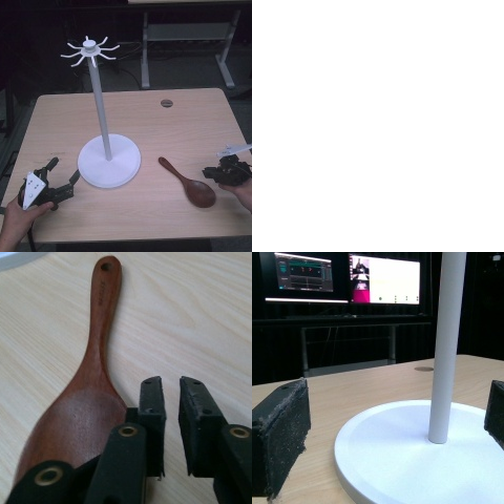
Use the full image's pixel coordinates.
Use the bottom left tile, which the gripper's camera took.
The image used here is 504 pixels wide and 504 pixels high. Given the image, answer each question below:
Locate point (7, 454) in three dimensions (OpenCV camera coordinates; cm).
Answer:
(-7.5, 4.9, 15.3)

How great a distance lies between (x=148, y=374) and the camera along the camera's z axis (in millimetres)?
158

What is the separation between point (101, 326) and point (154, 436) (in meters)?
0.112

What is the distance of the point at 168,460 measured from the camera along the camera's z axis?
0.133 m

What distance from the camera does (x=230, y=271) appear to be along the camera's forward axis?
0.178 meters

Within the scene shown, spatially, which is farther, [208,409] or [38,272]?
[38,272]

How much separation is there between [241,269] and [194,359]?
0.092 meters

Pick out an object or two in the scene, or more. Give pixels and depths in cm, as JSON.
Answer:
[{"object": "spoon", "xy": [88, 394], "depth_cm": 14.5}]

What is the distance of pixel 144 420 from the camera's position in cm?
7.4

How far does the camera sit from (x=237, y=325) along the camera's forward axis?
0.522ft

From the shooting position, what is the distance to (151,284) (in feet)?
0.617

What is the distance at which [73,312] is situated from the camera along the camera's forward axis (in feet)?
0.626

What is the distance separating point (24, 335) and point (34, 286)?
0.171 feet

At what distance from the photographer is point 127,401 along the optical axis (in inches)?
6.00

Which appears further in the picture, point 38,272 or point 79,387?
point 38,272

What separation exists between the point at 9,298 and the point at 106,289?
9.3 cm

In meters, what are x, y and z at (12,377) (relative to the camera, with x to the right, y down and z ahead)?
(-0.083, 0.000, 0.176)

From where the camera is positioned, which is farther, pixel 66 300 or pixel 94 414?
pixel 66 300
